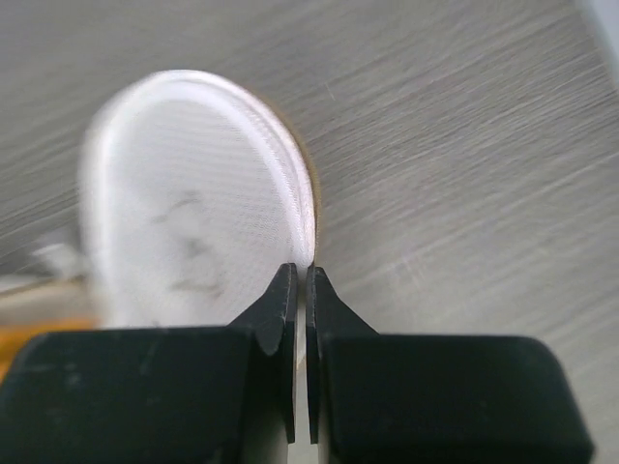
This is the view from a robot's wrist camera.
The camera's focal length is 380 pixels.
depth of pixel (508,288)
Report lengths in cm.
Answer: The depth is 24.4 cm.
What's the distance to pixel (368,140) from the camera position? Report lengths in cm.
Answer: Somewhere near 24.3 cm.
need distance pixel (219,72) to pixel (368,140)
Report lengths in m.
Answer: They're about 0.104 m apart.
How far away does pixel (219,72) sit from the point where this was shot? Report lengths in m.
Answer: It's 0.241 m away.
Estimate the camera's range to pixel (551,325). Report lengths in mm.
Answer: Its depth is about 245 mm.
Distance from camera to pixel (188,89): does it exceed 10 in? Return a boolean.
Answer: False
